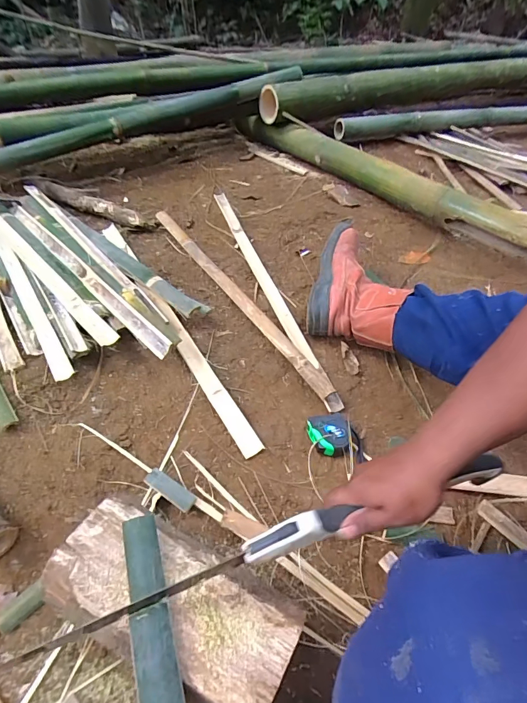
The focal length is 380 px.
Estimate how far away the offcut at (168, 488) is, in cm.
57.4
